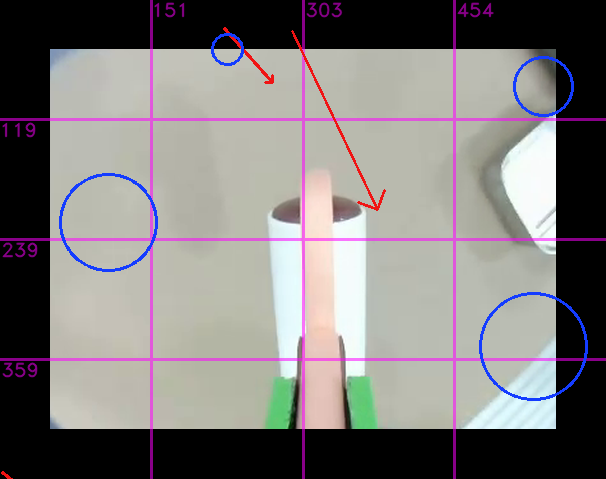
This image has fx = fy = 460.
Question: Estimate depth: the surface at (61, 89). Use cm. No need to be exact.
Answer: 41 centimetres

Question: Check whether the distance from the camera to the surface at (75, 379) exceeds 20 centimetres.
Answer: yes

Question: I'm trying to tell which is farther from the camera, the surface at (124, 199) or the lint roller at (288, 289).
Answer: the surface at (124, 199)

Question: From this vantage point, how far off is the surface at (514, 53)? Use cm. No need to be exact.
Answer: 51 centimetres

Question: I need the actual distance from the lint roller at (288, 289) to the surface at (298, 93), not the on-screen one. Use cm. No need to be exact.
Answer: 31 centimetres

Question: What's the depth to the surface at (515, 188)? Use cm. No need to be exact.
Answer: 51 centimetres

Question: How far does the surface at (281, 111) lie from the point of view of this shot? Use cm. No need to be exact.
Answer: 45 centimetres

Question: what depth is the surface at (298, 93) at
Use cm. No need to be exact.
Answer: 46 centimetres

